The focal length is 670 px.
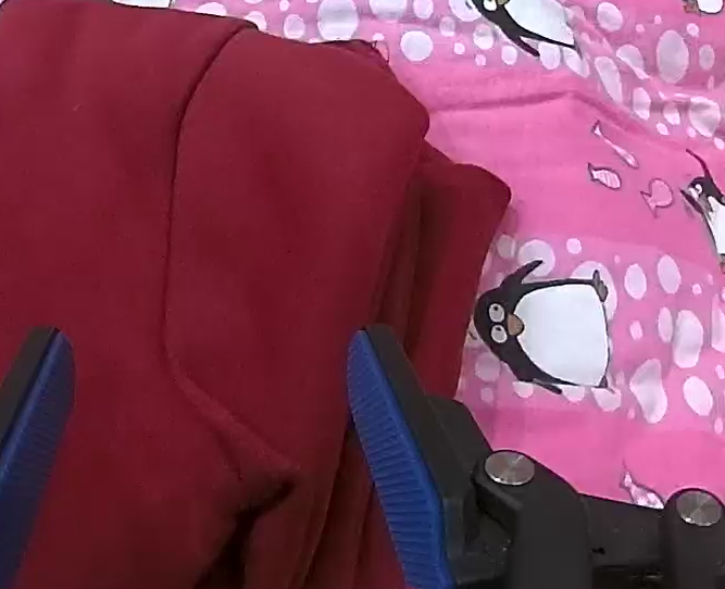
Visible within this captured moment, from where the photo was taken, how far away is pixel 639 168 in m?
0.259

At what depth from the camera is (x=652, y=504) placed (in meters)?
0.210

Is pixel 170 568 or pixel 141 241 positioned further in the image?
pixel 141 241

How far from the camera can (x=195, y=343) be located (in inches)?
6.80

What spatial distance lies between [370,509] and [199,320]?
68 millimetres

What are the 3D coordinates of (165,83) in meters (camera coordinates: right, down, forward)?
(-0.065, -0.071, 0.211)

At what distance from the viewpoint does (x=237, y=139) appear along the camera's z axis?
195 mm

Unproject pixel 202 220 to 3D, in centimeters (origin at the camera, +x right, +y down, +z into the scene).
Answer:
(-4.6, -2.1, 19.0)

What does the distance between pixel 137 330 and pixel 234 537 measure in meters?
0.065

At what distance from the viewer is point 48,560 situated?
123mm

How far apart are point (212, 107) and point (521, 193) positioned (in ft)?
0.392

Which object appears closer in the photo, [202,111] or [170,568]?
[170,568]

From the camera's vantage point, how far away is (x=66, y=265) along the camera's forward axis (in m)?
0.187

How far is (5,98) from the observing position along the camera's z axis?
22.5 centimetres

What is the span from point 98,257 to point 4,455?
123 mm

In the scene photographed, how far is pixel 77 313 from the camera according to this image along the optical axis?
0.579 ft

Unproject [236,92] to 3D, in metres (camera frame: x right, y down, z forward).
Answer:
(-0.039, -0.063, 0.202)

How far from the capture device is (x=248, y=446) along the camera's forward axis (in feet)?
0.479

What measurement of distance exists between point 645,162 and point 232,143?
17.5 cm

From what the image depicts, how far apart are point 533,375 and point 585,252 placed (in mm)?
51

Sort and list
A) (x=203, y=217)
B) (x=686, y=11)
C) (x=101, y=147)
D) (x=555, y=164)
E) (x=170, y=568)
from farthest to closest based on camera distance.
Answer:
(x=686, y=11) > (x=555, y=164) > (x=101, y=147) > (x=203, y=217) > (x=170, y=568)

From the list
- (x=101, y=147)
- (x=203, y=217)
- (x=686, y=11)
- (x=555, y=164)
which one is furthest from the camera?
(x=686, y=11)

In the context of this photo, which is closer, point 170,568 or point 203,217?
point 170,568
